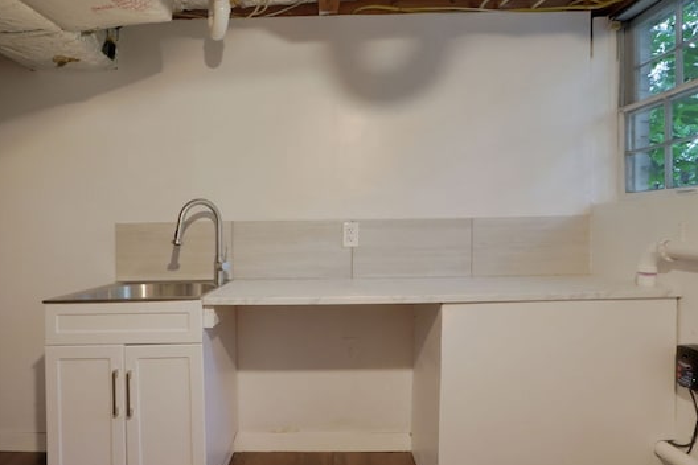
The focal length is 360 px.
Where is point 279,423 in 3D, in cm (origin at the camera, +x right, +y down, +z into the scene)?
(-36, 97, 186)

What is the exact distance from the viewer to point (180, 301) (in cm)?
135

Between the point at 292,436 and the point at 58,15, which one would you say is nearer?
the point at 58,15

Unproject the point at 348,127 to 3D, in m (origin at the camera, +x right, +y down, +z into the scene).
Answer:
(-0.01, -0.54, 1.82)

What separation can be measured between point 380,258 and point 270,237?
22.3 inches

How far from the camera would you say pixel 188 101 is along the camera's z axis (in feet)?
5.84

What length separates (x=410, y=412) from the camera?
1.89 m

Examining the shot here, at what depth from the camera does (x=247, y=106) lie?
70.7 inches

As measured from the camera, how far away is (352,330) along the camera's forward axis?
187 cm

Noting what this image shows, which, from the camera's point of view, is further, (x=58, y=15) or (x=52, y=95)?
(x=52, y=95)

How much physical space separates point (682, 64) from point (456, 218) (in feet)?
3.69

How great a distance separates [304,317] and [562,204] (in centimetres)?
144

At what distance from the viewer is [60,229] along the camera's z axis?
5.83 feet

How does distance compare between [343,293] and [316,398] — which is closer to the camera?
[343,293]

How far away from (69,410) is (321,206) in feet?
4.33

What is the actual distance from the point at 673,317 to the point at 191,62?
238cm

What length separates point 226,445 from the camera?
5.49ft

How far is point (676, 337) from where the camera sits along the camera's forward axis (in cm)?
145

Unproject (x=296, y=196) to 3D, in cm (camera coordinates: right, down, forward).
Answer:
(-27, -19, 183)

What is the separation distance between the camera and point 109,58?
5.45 ft

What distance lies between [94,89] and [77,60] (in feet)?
0.58
